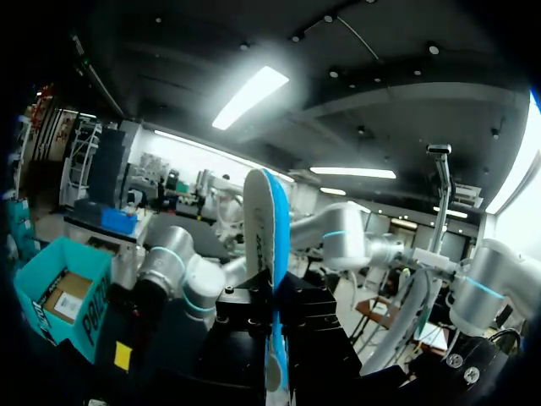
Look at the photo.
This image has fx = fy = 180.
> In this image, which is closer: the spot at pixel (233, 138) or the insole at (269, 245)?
insole at (269, 245)
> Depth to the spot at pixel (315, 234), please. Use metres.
0.49
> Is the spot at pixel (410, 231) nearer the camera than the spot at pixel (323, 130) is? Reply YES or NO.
NO
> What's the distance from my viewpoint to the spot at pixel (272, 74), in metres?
1.53
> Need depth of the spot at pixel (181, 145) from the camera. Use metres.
4.27
